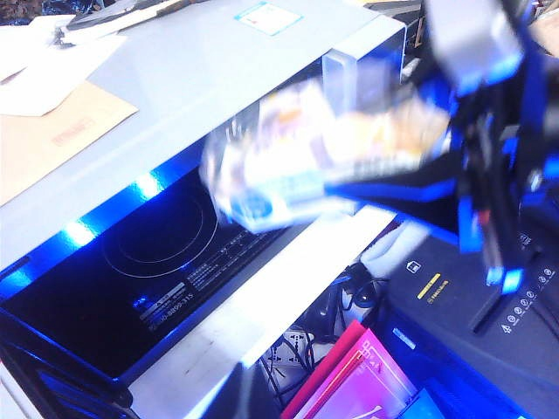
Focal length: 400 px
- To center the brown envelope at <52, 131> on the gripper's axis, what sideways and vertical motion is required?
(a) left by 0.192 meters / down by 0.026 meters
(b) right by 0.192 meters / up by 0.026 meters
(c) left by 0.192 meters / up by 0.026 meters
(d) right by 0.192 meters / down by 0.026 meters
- a
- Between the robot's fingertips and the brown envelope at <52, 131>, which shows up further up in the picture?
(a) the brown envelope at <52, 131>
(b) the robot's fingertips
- a
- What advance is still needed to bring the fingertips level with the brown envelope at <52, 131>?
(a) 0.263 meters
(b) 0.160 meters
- a
